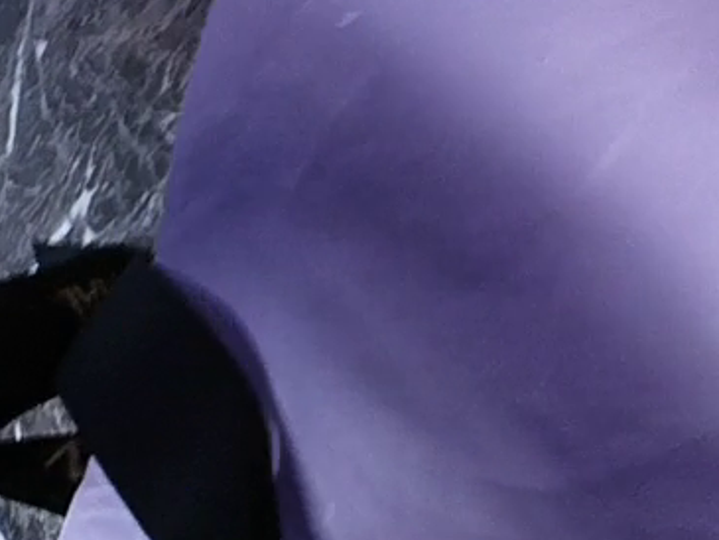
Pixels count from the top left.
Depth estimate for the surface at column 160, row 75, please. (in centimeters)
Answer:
18.5 cm or so.
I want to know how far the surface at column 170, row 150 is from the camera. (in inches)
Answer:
It's roughly 7.0 in from the lens.
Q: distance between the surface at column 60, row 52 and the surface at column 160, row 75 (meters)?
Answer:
Straight line: 0.062 m.
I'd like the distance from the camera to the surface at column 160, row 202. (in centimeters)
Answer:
Roughly 17.6 cm.
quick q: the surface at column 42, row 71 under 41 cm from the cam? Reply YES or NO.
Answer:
YES.
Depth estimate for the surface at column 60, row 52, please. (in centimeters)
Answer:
The surface at column 60, row 52 sits about 21.7 cm away.
